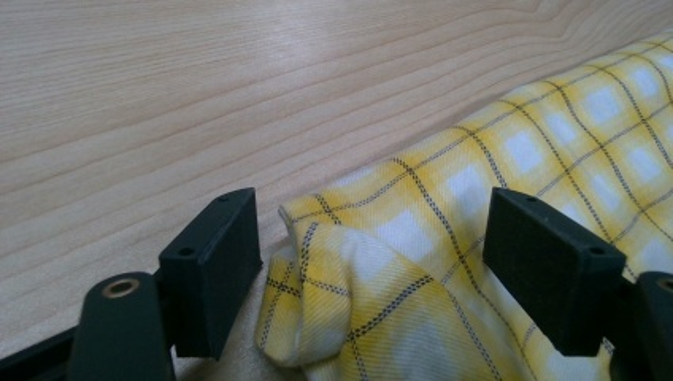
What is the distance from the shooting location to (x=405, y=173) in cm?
10.3

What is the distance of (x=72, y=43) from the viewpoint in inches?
5.18

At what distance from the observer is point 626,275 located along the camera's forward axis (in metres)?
0.109

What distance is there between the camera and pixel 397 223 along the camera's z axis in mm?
95

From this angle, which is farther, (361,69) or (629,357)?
(361,69)

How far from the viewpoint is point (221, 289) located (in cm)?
7.0

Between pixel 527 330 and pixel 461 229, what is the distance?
3.6cm

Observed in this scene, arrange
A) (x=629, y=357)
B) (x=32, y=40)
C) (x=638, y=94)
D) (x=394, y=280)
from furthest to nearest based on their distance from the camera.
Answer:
1. (x=638, y=94)
2. (x=32, y=40)
3. (x=394, y=280)
4. (x=629, y=357)

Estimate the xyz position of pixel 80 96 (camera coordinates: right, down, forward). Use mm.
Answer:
(-91, -33, 121)

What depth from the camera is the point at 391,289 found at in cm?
8.2

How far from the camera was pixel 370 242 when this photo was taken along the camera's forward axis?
0.284 feet

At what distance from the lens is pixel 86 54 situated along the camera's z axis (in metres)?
0.130

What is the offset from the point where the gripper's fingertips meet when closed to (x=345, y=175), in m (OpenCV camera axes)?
(-0.007, -0.013, 0.014)

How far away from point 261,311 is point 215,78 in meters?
0.095

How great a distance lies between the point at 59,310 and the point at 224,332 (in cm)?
5.1

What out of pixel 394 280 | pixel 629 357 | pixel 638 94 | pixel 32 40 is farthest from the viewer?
pixel 638 94

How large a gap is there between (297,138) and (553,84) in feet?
0.364

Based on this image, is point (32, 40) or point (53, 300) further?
point (32, 40)

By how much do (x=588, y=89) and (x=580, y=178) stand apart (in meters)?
0.047

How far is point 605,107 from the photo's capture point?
0.146m

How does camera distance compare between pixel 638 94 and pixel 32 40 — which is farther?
pixel 638 94

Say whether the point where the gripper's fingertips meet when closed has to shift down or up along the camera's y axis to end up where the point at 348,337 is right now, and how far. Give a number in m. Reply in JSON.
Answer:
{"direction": "down", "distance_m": 0.026}

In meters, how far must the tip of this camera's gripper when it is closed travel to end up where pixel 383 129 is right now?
0.045

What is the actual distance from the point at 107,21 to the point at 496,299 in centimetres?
17.9

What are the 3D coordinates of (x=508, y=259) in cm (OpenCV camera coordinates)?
(4.1, 1.6, 8.1)

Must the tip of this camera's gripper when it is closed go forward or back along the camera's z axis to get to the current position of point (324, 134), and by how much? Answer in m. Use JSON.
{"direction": "forward", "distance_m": 0.021}

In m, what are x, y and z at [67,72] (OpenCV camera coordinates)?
(-0.098, -0.043, 0.125)
